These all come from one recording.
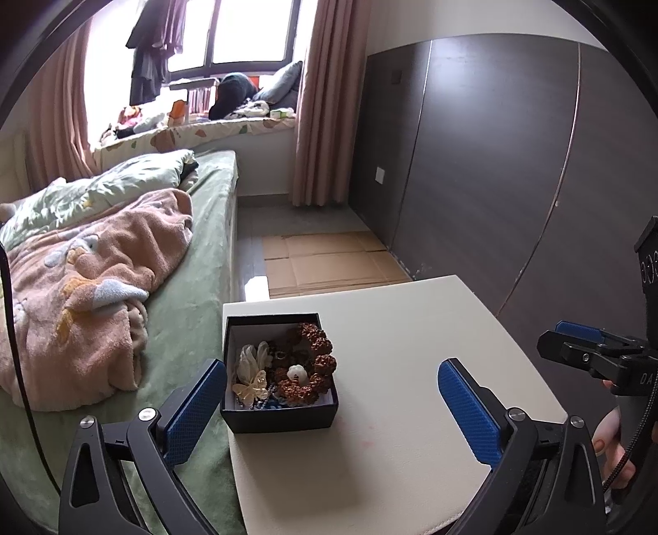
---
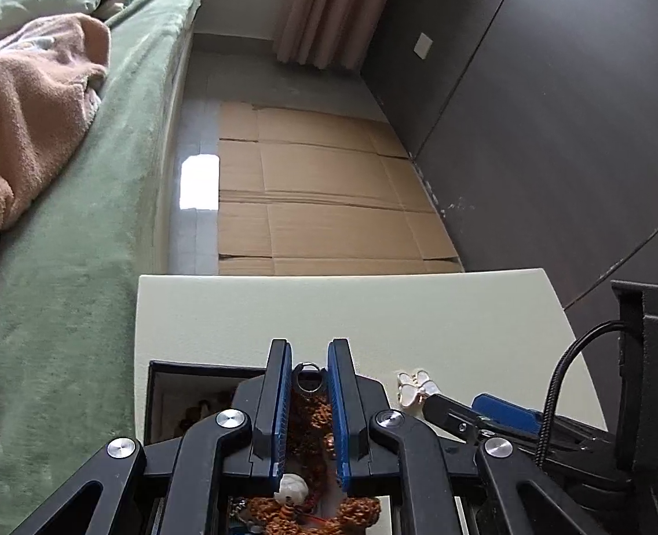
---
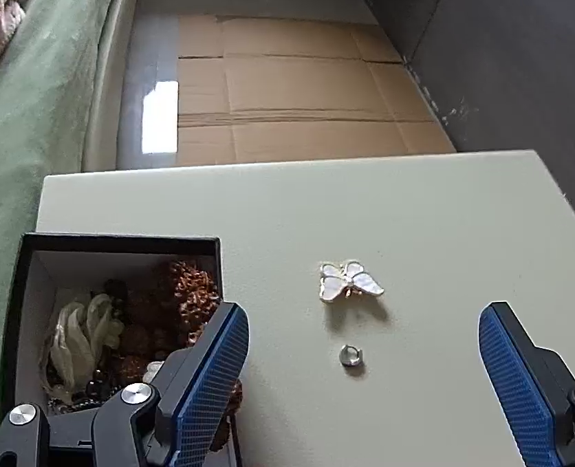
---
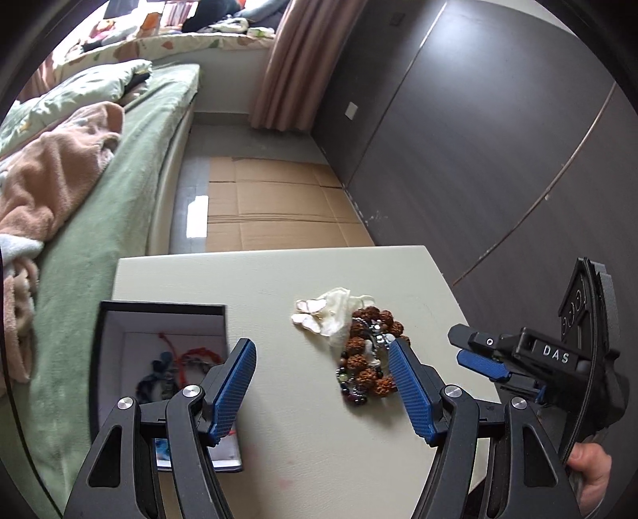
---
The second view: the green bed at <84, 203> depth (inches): 10
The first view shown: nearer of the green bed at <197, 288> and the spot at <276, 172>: green bed at <197, 288>
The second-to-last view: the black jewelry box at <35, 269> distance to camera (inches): 7
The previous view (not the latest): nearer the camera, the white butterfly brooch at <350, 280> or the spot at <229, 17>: white butterfly brooch at <350, 280>
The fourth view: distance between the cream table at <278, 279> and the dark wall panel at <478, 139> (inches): 28
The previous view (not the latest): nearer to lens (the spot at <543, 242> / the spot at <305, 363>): spot at <305, 363>
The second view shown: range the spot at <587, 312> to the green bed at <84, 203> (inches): 34
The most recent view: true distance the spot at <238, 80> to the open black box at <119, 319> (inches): 62
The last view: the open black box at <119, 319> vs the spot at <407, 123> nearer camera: open black box at <119, 319>
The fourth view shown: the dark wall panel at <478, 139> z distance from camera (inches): 21
